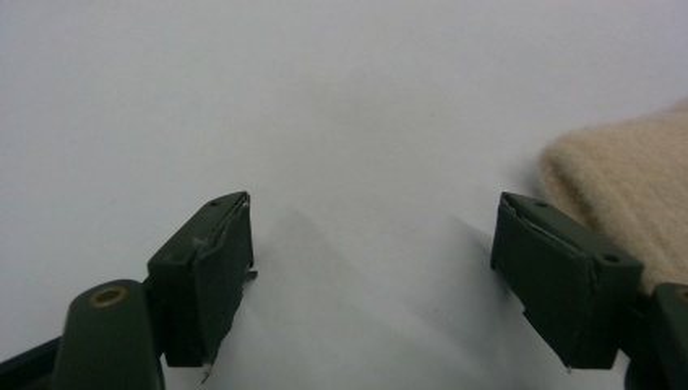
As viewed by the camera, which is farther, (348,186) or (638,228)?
(348,186)

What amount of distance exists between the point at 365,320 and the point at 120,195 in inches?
3.60

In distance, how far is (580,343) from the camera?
6.3 cm

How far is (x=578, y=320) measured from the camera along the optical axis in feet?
0.207

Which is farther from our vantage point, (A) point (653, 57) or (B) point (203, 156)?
(A) point (653, 57)

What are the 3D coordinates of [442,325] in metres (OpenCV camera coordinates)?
(0.028, 0.037, 0.098)

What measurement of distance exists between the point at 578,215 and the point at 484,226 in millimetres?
26

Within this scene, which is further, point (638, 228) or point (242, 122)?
point (242, 122)

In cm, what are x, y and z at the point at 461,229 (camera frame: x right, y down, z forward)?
(3.8, 1.1, 11.2)

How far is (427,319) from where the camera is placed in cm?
9.9

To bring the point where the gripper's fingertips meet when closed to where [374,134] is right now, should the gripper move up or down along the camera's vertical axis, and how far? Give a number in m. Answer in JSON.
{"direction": "up", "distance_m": 0.029}

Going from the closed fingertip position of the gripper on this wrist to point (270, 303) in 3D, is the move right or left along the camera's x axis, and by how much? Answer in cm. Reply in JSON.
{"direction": "left", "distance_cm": 3.0}

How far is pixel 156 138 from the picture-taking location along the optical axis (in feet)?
0.430

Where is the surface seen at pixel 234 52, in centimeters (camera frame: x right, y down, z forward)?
(-4.8, -6.2, 15.3)

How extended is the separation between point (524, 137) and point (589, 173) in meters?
0.035

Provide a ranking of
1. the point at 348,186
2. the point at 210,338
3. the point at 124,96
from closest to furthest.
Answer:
the point at 210,338
the point at 348,186
the point at 124,96

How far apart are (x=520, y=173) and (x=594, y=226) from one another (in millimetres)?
31

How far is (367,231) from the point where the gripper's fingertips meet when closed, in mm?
5

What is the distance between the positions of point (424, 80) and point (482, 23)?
0.049m

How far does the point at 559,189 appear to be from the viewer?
10.8 cm

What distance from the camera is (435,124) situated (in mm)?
133

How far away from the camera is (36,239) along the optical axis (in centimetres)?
11.2

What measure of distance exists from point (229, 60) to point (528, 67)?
127 millimetres

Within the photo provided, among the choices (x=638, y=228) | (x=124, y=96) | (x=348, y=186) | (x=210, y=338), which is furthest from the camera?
(x=124, y=96)

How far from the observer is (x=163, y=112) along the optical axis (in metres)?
0.137

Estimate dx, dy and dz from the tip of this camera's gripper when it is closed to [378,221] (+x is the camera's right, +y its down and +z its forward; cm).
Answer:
(0.3, 0.2, 0.2)

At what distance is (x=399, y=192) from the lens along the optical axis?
0.119m
